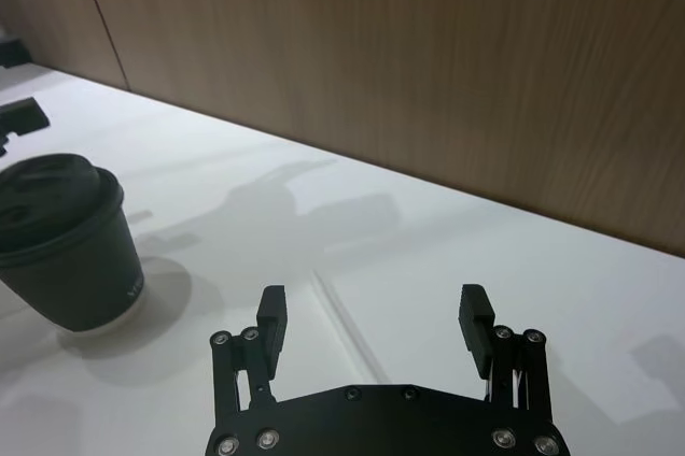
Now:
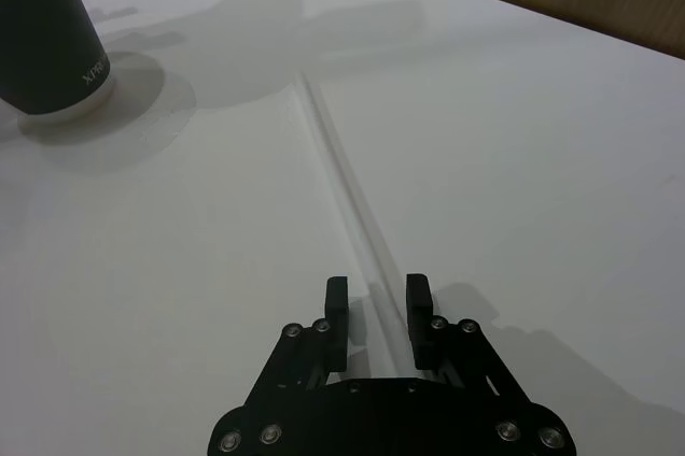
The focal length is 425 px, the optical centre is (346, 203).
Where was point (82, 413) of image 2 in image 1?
out of view
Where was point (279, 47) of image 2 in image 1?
[287, 244]
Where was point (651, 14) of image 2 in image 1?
[568, 201]
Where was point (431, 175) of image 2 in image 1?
[440, 353]
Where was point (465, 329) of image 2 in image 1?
on the gripper
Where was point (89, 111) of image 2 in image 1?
[126, 321]
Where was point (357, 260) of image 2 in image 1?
hidden
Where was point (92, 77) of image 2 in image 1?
[134, 292]
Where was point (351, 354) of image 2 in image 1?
out of view
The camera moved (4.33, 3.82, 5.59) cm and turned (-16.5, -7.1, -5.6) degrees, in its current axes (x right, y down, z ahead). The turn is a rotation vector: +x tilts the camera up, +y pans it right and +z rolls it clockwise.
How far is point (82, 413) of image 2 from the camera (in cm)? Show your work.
Match in image 1: out of view, so can't triangulate
Depth by eye ≈ 16.1 cm
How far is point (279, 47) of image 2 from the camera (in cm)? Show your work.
Match in image 1: (287, 244)
Lens distortion: small
Without the rotation = (287, 244) rotated by (16.5, 7.1, 5.6) degrees = (342, 117)
Disparity in y = 117 - 47 = 70 px
Pixels from centre = 117 - 203 = -86 px
Depth = (focal length * move down - pixels from centre * move ahead) / disparity = (425 * 3.82 - (-86) * 5.59) / 70 = (1623.5 - (-480.74)) / 70 = 2104.24 / 70 = 30.1 cm
